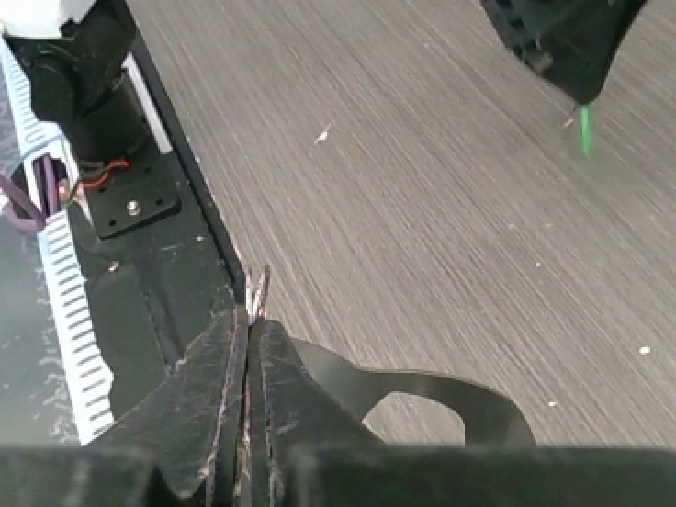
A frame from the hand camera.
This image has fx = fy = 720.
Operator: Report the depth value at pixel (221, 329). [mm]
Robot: 131 mm
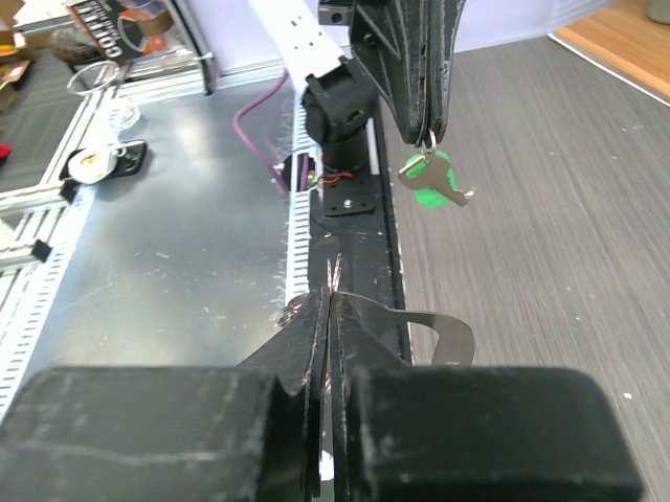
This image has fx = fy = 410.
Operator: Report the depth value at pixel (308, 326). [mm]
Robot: 104 mm
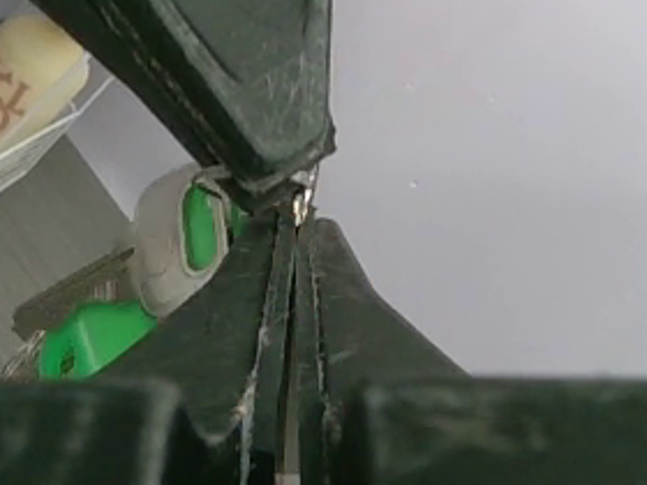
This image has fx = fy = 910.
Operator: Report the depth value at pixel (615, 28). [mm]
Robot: 739 mm
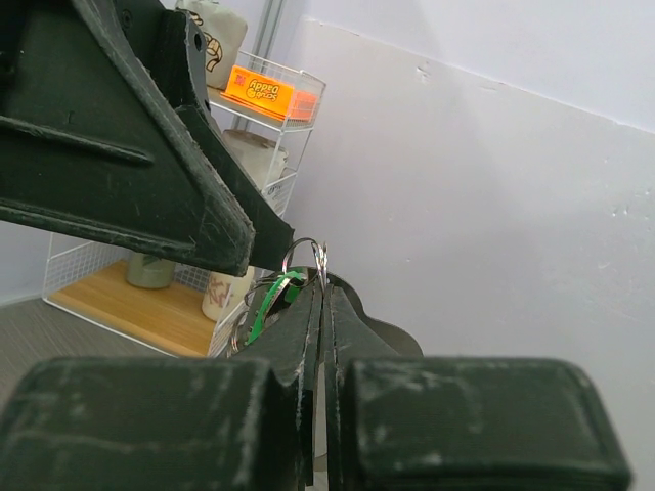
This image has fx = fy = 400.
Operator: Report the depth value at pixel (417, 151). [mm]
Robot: 746 mm
